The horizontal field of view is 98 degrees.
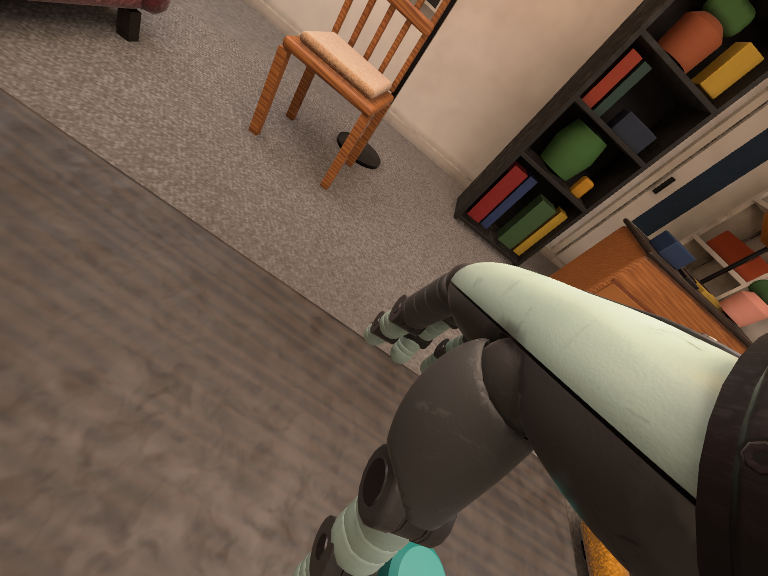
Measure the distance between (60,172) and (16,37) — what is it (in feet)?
4.428

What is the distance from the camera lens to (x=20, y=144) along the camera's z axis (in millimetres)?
470

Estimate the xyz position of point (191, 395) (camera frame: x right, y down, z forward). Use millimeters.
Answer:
(-237, 133, 410)

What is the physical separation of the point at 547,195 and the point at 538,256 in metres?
0.746

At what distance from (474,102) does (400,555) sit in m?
3.154

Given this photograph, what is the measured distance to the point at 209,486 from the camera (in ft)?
1.209

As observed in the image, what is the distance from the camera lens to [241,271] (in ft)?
1.832

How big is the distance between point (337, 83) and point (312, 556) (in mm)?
1694

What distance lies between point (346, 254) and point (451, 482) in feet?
4.966

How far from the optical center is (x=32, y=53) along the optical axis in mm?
1204

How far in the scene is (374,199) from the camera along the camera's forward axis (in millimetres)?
2031

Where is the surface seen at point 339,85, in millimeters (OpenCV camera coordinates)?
(-197, -896, 1471)

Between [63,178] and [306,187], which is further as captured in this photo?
[306,187]

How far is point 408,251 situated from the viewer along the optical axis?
6.242 ft

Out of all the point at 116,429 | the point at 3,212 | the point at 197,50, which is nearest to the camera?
the point at 116,429

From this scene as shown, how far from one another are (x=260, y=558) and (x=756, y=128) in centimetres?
379.5

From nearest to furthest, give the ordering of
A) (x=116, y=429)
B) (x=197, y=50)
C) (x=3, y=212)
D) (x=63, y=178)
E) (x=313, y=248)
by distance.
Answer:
1. (x=116, y=429)
2. (x=3, y=212)
3. (x=63, y=178)
4. (x=313, y=248)
5. (x=197, y=50)

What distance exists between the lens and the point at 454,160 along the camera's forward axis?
3127 millimetres

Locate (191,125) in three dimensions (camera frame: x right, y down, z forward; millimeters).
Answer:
(-850, -718, 1469)

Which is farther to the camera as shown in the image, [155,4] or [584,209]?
[584,209]

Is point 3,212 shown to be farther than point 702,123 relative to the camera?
No

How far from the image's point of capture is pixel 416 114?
9.768 ft

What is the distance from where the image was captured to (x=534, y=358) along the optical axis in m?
0.065
